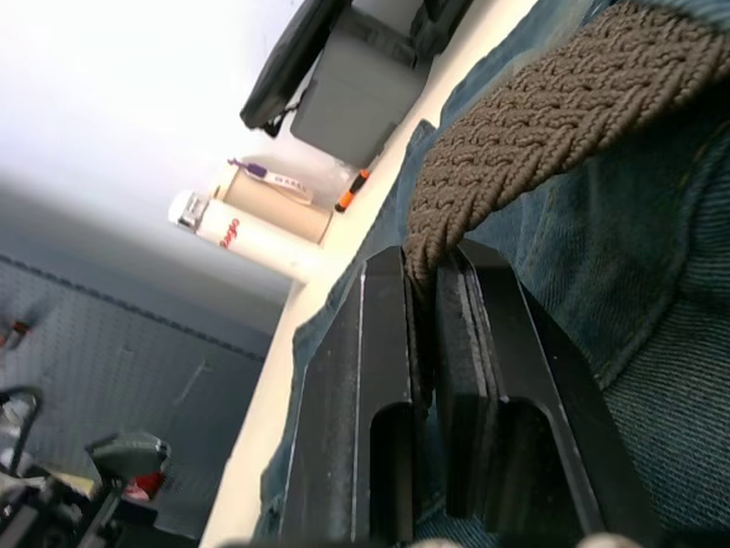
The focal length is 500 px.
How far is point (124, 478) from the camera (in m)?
0.273
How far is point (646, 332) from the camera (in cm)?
9.0
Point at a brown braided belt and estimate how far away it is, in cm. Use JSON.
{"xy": [570, 112], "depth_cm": 6.9}
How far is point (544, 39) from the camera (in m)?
0.287
